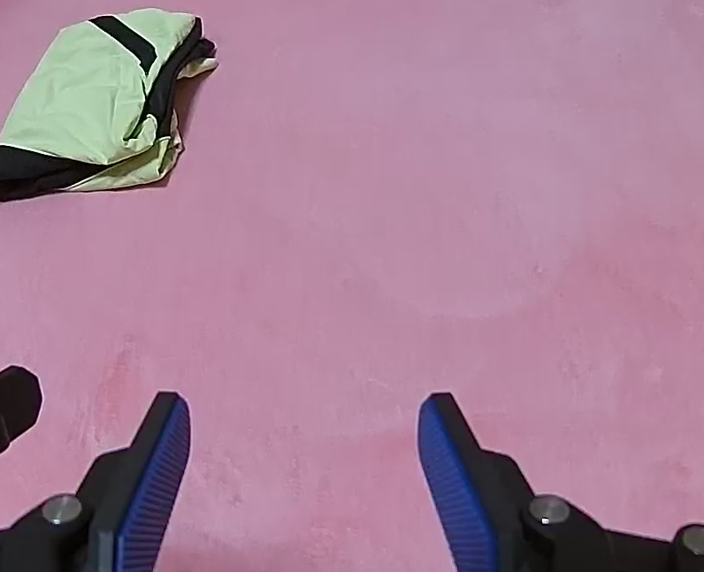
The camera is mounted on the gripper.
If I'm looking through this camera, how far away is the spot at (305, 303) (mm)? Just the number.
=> 460
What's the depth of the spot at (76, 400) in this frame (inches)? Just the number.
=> 17.1
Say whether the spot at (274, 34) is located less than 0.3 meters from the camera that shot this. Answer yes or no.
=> no
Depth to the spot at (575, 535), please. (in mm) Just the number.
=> 78
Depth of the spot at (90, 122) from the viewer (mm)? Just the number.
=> 556
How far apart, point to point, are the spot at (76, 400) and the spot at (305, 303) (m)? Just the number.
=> 0.227
